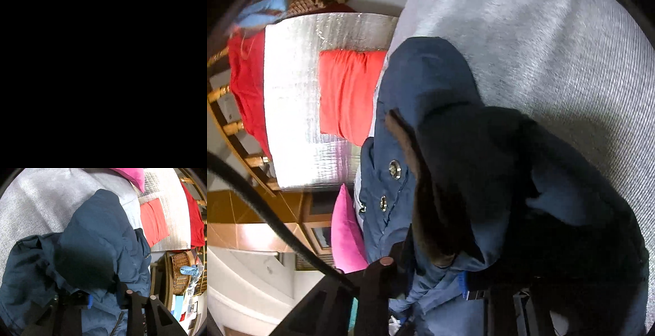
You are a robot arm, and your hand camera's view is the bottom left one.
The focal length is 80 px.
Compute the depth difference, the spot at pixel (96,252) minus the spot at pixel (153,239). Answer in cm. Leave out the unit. -48.9
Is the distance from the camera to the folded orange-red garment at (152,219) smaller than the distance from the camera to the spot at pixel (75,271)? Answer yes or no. No
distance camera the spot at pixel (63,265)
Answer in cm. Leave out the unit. 8.3
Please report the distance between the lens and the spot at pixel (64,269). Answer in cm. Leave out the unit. 8.3
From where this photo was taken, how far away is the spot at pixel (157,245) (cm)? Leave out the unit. 75.4
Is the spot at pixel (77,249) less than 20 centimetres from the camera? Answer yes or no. Yes
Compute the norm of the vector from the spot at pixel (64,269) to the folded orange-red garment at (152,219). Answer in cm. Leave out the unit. 68.2
